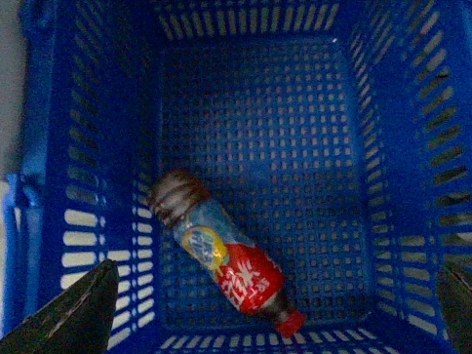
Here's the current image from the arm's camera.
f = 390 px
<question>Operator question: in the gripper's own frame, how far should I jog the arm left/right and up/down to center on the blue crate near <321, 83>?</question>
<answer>To center the blue crate near <321, 83> on the tool axis, the gripper moves 9.4 cm to the right and 6.5 cm down.</answer>
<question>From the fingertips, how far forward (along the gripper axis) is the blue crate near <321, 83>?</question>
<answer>Moving straight along its axis, the tool tip reaches the level of the blue crate near <321, 83> after 43.1 cm.</answer>
